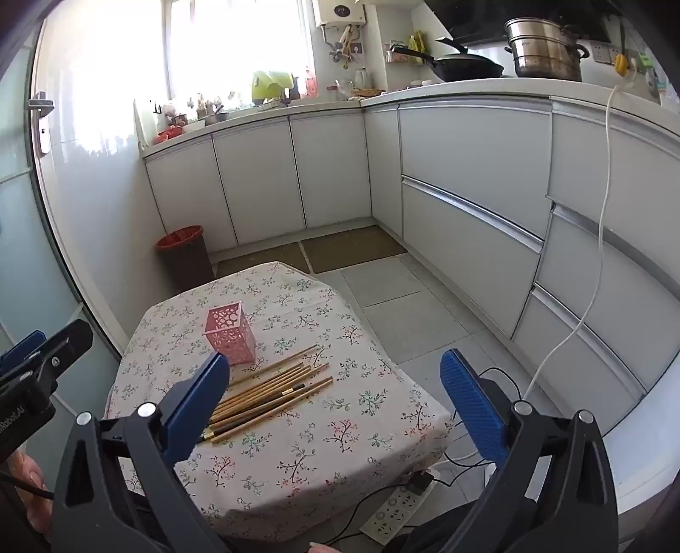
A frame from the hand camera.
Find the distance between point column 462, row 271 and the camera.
0.820 m.
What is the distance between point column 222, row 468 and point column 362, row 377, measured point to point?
0.283 m.
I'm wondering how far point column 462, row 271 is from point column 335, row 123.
0.962 m.
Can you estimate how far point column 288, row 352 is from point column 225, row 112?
1.551 m.
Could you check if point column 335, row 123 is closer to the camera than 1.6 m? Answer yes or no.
Yes.
